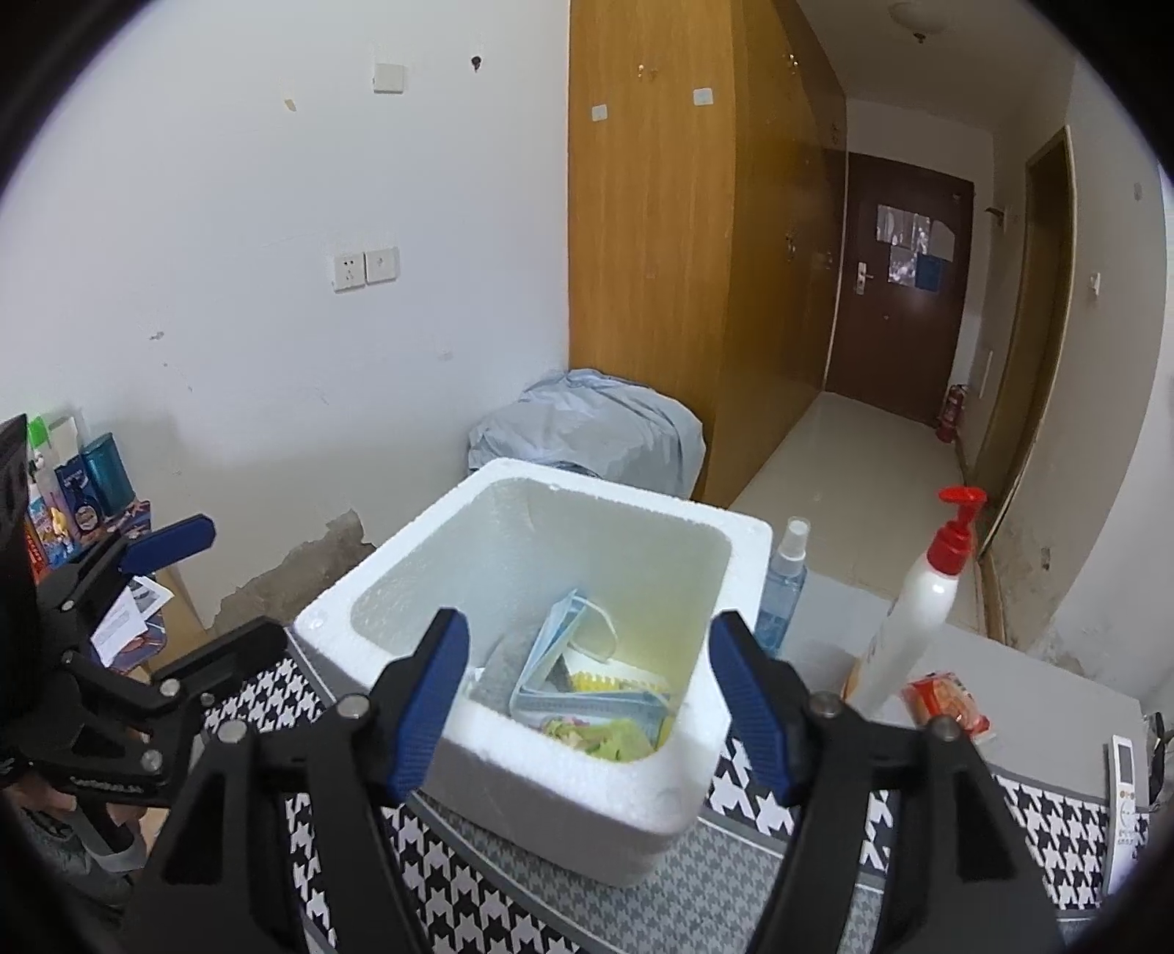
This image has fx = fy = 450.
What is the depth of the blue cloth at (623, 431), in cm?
139.1
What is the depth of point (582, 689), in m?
0.278
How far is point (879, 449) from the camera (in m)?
2.412
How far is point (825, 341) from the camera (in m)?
2.894
